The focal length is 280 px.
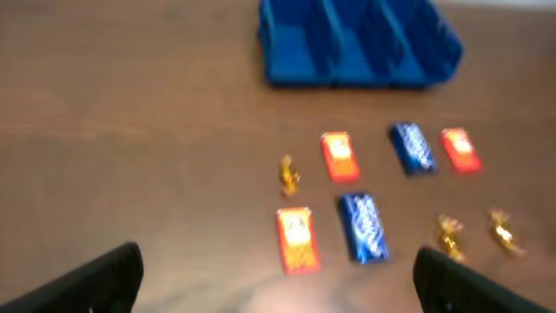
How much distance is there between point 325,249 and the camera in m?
0.311

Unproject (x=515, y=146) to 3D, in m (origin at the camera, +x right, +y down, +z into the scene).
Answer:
(0.383, -0.017, 0.439)

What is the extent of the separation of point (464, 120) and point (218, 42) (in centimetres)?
41.8

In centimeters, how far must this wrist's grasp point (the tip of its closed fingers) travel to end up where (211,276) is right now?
21.0

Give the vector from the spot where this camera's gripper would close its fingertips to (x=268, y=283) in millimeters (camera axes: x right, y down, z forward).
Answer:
(-4, 92, 188)

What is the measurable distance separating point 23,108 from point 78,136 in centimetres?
8.3

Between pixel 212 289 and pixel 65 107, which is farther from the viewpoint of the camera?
pixel 65 107

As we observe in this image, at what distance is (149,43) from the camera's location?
17.10 inches

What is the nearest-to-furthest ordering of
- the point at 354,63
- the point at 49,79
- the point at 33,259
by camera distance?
the point at 33,259 < the point at 49,79 < the point at 354,63

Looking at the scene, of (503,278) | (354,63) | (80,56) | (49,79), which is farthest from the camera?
(354,63)

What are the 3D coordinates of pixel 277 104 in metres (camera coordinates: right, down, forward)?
(0.008, -0.076, 0.408)

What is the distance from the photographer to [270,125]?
386mm

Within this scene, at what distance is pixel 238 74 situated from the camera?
1.405 feet

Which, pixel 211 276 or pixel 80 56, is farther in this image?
pixel 80 56

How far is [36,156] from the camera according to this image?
315 millimetres

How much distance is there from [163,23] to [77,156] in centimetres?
26.5

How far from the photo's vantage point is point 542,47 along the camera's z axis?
1.991ft

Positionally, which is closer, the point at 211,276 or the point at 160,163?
the point at 211,276

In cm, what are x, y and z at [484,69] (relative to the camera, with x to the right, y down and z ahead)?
(40.5, -16.6, 53.2)

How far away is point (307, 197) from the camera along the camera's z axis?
0.339 metres

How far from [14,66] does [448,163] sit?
612 millimetres

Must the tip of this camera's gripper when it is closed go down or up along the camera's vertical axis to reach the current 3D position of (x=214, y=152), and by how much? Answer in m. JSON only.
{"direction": "up", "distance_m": 0.042}

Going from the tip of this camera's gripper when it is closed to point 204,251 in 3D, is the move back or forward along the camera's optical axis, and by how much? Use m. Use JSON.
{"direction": "forward", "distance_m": 0.194}

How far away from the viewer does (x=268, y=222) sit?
0.317 meters

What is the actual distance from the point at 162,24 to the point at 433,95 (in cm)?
46.5

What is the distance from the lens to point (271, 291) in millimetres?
281

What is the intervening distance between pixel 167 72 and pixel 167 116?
81mm
